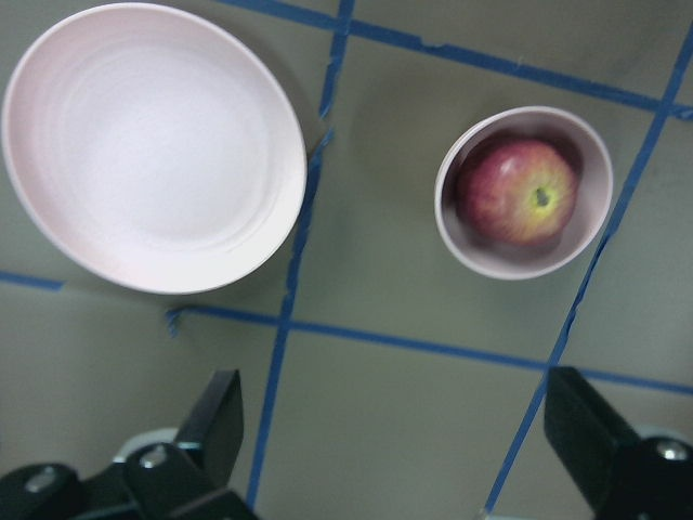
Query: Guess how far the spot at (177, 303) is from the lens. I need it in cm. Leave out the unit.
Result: 41.1
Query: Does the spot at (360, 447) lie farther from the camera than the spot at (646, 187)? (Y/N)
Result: Y
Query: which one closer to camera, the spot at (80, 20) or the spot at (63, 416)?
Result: spot at (80, 20)
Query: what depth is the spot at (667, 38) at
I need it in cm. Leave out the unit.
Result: 35.5
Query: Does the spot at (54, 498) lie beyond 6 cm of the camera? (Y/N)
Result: Y
